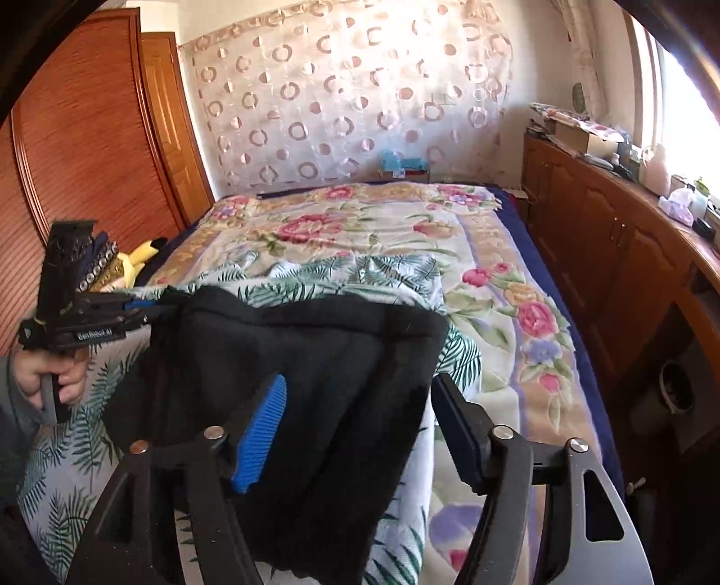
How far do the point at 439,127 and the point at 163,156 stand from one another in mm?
1662

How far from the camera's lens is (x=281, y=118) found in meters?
1.641

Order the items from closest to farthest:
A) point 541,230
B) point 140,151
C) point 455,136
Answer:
point 140,151 < point 541,230 < point 455,136

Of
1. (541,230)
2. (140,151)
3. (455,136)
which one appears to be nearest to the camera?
(140,151)

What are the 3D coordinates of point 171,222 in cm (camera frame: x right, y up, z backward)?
(-91.9, 46.5, -119.5)

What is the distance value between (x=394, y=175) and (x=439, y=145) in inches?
15.16

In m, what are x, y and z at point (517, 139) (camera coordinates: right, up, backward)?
(1.134, 1.194, -1.448)

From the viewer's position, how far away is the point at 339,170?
1.862m

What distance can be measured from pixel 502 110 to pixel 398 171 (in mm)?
891

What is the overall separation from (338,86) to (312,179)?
733 mm

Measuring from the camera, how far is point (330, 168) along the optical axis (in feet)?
6.111

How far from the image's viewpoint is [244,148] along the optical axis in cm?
182.2

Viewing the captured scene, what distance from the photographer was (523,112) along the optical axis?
4.279ft

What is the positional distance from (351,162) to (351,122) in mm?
298

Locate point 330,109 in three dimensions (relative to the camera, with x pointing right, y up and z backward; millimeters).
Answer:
(-141, 1375, -1570)

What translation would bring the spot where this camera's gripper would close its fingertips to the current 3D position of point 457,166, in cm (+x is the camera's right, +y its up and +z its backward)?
(72.8, 104.8, -155.6)

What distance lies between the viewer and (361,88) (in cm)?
144.1

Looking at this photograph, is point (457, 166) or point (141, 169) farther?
point (457, 166)

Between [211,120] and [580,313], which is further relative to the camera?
[211,120]

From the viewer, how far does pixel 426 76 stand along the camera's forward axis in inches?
51.62

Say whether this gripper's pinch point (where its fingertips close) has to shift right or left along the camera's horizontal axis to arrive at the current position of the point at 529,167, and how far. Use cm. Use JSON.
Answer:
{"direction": "right", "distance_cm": 99.7}

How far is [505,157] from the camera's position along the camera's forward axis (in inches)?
61.41

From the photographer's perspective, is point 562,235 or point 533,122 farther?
point 533,122

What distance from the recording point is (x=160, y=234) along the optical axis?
3.693 ft

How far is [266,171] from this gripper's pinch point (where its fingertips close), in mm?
2221

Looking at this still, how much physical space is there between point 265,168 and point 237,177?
0.273m
